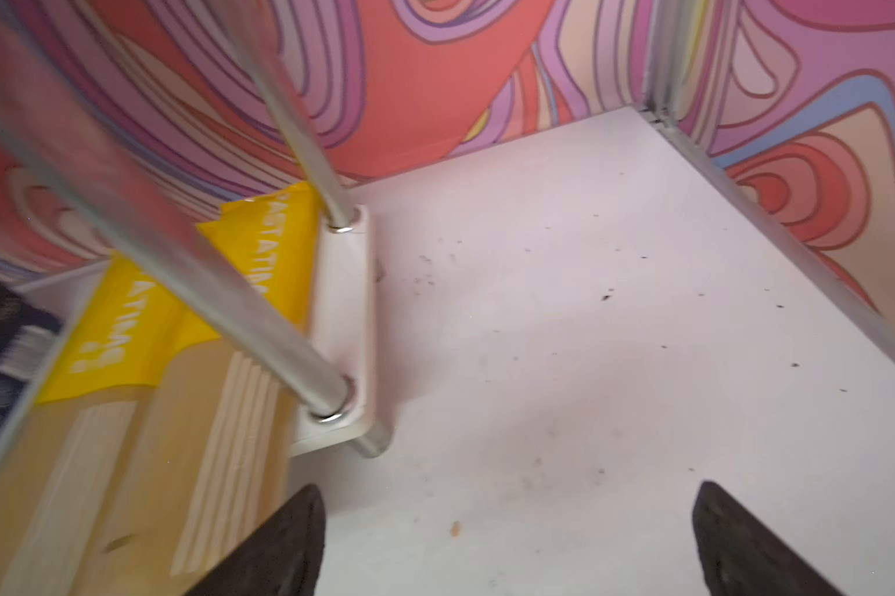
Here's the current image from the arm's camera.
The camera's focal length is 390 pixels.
1. Is the gripper going to be short of the yellow bags at pixel (155, 419) even after moving 20 centimetres in the direction it points? (Y/N)
N
2. The yellow bags at pixel (155, 419), relative to the gripper: left side or right side?
Left
